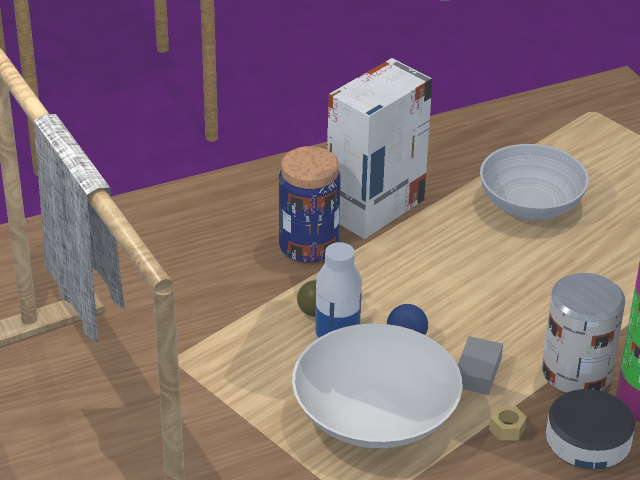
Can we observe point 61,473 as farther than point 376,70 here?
No

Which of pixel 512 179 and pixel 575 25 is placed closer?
pixel 512 179

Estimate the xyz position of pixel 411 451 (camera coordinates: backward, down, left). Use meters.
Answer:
(-1.634, 0.210, -0.091)

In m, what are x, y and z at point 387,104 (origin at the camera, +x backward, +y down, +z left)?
(-1.804, -0.149, -0.074)

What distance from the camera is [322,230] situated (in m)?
1.828

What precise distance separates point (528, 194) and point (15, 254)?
626 mm

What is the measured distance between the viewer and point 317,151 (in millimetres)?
1823

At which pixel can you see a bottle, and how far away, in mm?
(338, 290), 1686 mm

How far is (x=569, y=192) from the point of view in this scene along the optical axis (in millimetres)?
1948

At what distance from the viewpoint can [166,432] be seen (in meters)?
1.384

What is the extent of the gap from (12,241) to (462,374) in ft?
1.582

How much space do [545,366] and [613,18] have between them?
8.002 feet

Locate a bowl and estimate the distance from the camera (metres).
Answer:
(533, 181), 1.976 metres

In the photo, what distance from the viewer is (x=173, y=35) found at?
3.912 meters

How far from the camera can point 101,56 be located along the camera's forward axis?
12.583 ft

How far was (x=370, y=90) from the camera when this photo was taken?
182.5 centimetres

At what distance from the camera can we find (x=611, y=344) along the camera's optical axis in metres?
1.662

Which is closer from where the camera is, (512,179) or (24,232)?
(24,232)

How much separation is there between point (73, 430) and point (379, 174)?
1.509 feet
